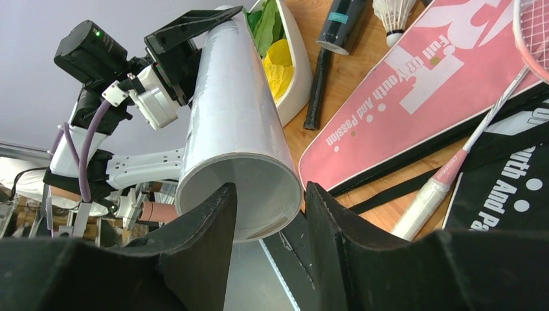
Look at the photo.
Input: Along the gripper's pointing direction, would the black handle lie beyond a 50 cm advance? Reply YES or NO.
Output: NO
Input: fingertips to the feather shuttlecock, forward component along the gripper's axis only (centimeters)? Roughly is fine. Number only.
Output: 35
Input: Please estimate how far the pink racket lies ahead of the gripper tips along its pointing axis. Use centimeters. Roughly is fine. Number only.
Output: 20
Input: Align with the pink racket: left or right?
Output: right
